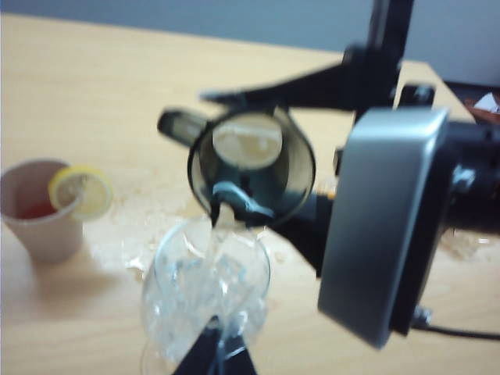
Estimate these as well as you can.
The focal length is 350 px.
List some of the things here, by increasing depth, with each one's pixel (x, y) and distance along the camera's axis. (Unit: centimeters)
1. paper cup: [48, 234]; 32.0 cm
2. lemon slice: [87, 184]; 32.1 cm

